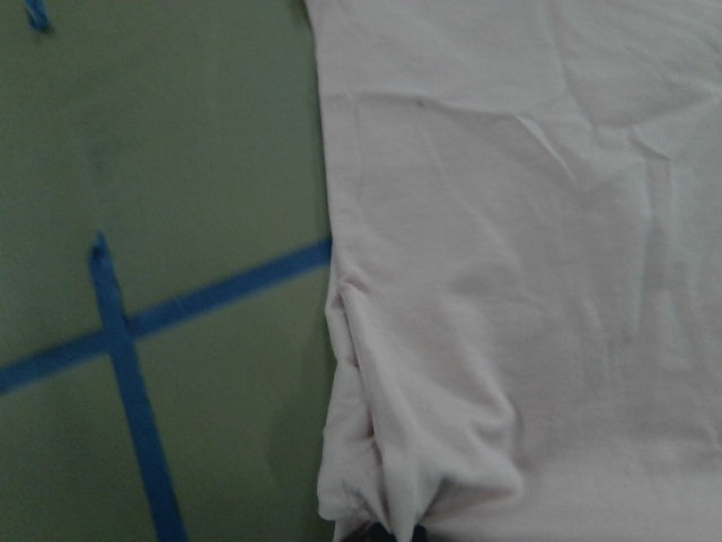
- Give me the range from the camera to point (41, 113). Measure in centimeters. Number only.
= 23.3
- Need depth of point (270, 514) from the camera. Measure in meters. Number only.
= 0.183
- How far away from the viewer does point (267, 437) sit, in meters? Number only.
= 0.191
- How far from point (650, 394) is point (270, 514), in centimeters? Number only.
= 14.2
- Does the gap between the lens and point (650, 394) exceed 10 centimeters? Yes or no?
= Yes.
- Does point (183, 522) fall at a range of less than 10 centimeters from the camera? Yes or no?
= No.
